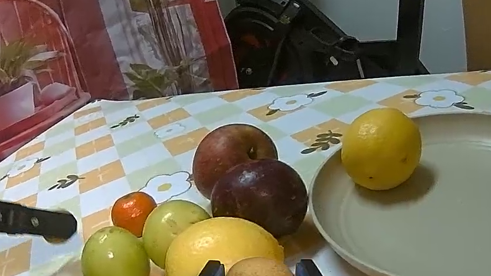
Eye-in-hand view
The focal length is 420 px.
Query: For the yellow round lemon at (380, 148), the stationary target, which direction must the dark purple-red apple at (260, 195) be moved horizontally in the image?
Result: right
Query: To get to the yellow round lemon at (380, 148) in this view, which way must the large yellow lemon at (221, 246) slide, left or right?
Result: right
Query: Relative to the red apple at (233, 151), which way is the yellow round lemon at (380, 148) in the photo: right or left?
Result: right
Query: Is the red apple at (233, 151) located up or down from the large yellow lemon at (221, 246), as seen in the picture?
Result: up
